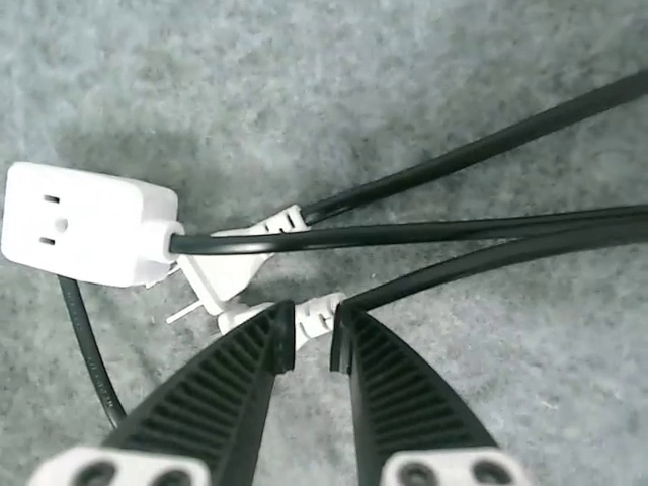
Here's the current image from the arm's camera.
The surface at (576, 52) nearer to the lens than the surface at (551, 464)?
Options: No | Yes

Yes

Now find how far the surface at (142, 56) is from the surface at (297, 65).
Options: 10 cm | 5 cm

5 cm

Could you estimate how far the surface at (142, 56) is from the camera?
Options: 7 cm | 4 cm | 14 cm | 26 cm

14 cm

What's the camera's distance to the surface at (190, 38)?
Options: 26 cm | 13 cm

13 cm

